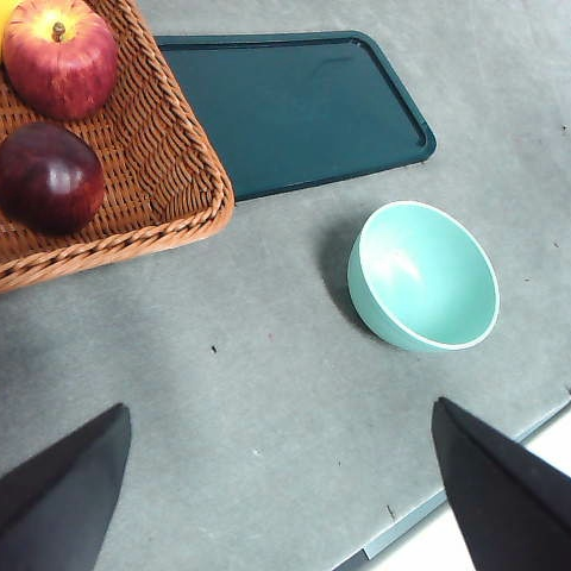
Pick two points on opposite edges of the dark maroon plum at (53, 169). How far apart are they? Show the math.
Actual size ≈ 6.1 cm
Edge pixels: (21, 222), (75, 134)
Apparent size = sqrt((75 - 21)^2 + (222 - 134)^2) = 103 px
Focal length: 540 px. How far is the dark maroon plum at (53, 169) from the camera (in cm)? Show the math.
Depth = focal length * actual size / apparent size = 540 * 6.1 / 103 = 32.0 cm
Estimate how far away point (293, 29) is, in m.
0.542
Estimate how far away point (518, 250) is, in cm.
53.1
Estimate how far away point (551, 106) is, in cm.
67.7
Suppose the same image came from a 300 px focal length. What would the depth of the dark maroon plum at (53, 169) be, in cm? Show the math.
Depth = focal length * actual size / apparent size = 300 * 6.1 / 103 = 17.8 cm
